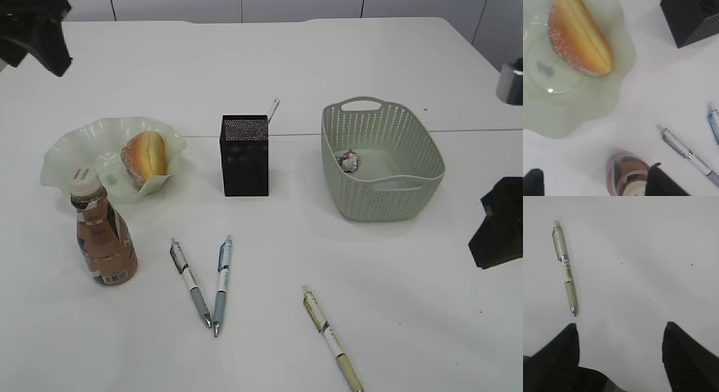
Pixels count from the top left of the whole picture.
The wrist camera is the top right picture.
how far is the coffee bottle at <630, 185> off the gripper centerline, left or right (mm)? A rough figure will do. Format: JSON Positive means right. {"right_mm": 32}
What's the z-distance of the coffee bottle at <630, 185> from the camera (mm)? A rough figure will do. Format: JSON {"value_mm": 230}
